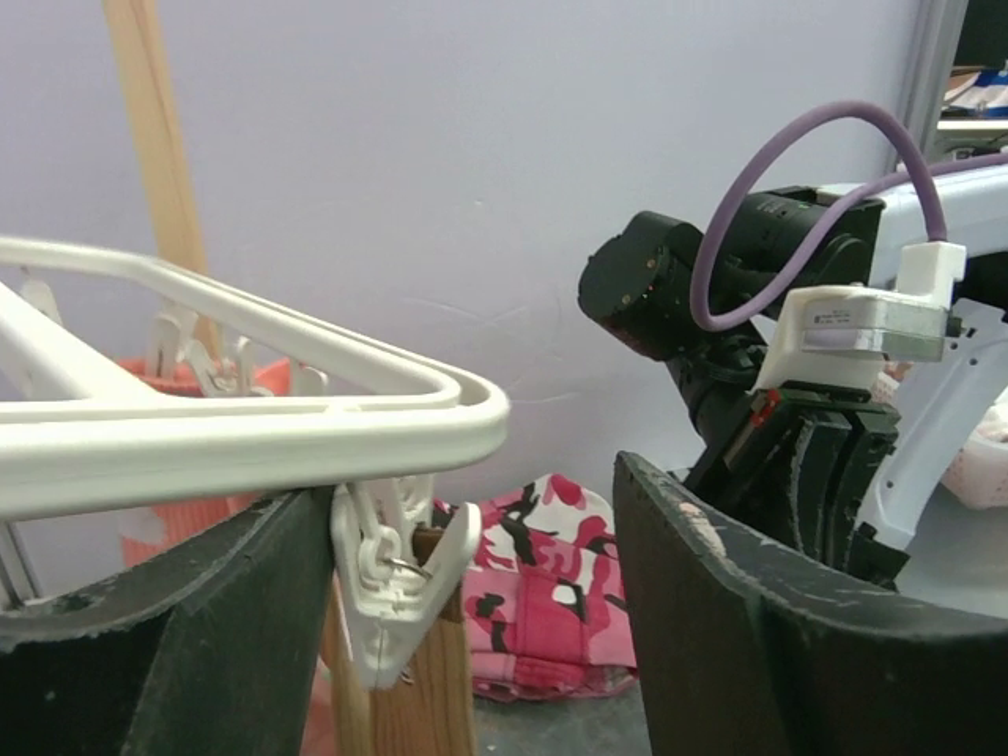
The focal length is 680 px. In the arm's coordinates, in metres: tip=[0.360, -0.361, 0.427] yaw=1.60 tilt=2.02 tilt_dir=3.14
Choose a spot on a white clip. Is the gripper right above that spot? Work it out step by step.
White clip: pixel (397, 583)
Where the gripper would land: (474, 465)
Error right in the picture ≈ -0.018 m
Error up in the picture ≈ -0.009 m
Picture right, in the arm's axes = (cos(yaw), sin(yaw)) = (cos(1.60), sin(1.60)) = (-0.029, 1.000)
Picture up, in the arm's axes = (-sin(yaw), cos(yaw)) = (-1.000, -0.029)
Move = error right × picture right + error up × picture up = -0.018 × (-0.029, 1.000) + (-0.009) × (-1.000, -0.029) = (0.010, -0.018) m
Target = tip + move = (0.360, -0.361) + (0.010, -0.018) = (0.370, -0.379) m
Distance to move = √(0.010² + (-0.018)²) = 0.021 m
Lined up (within 0.02 m)? 0.021 ≥ 0.02, so no
